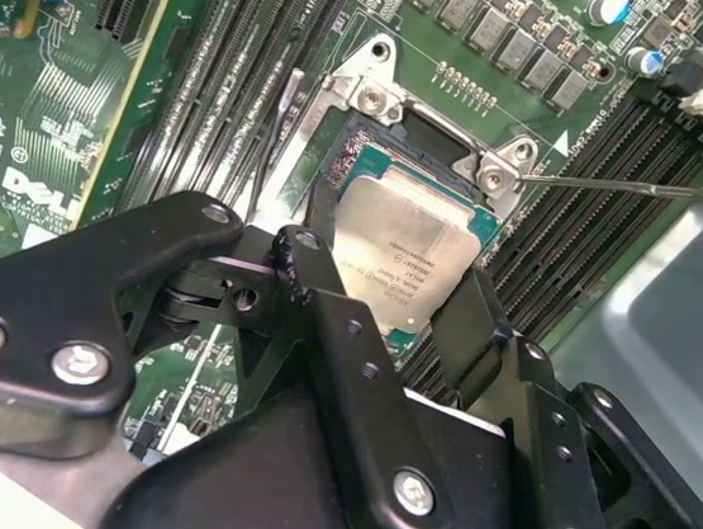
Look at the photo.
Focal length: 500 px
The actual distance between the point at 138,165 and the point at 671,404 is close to 18 cm.
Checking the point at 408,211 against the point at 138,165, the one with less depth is the point at 408,211.
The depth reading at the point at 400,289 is 15 cm.
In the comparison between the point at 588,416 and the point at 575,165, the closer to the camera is the point at 588,416.
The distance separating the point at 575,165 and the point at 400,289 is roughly 8 cm.
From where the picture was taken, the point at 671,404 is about 15 cm away.
